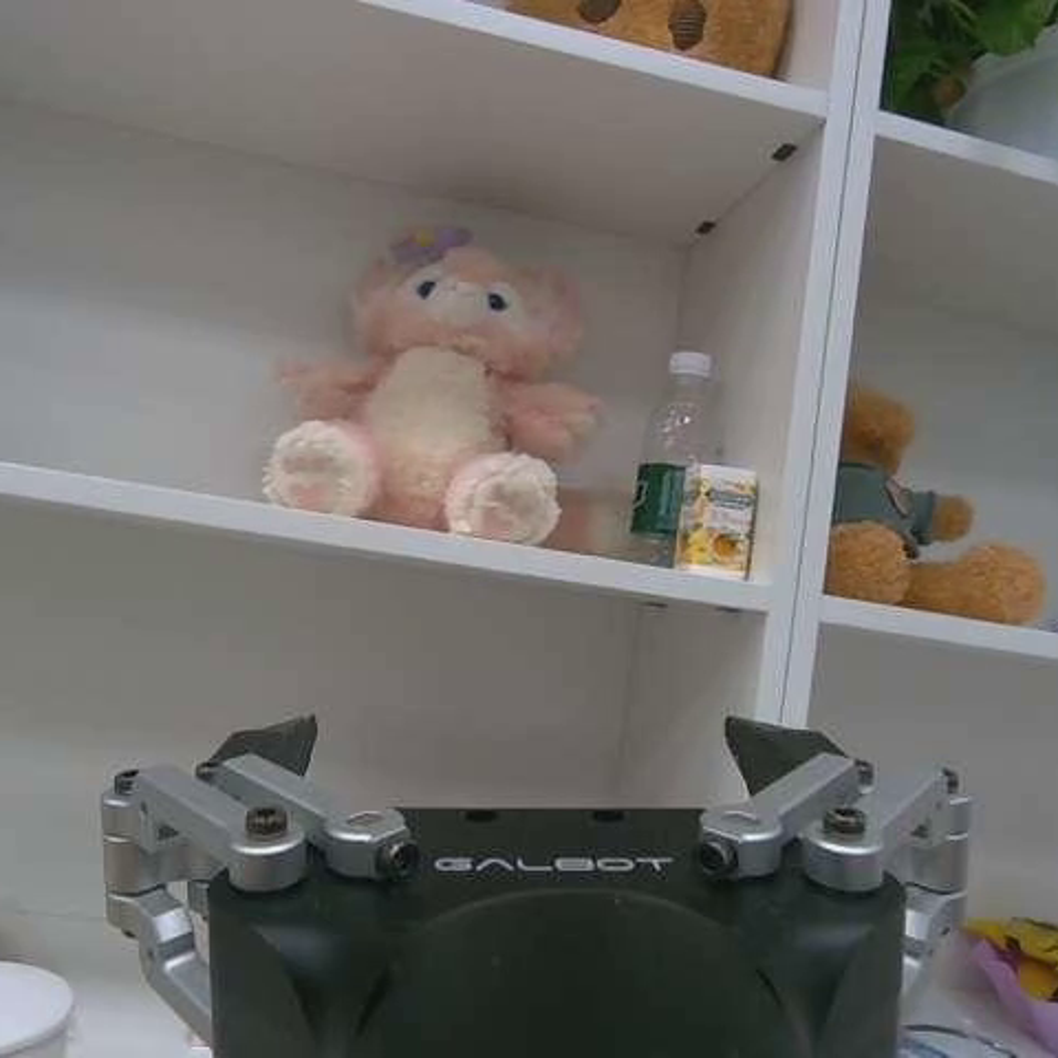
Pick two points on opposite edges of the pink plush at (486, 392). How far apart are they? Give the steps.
True size: about 22.3 cm
Edge pixels: (311, 365), (599, 410)
Size in pixels = sqrt((599 - 311)^2 + (410 - 365)^2) = 291 px
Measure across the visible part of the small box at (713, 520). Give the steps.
True size: about 5.0 cm
Edge pixels: (679, 517), (752, 525)
Size in pixels = sqrt((752 - 679)^2 + (525 - 517)^2) = 73 px
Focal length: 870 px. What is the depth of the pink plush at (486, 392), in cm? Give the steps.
Distance = focal length * true size / size in pixels = 870 * 22.3 / 291 = 66.7 cm
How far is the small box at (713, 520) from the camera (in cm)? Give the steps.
Distance = focal length * true size / size in pixels = 870 * 5.0 / 73 = 59.6 cm
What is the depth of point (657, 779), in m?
0.698
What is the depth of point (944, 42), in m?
0.719
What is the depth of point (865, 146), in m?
0.597
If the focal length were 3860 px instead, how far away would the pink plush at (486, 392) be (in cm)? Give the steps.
Distance = focal length * true size / size in pixels = 3860 * 22.3 / 291 = 295.8 cm
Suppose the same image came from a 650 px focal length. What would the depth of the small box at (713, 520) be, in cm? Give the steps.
Distance = focal length * true size / size in pixels = 650 * 5.0 / 73 = 44.5 cm
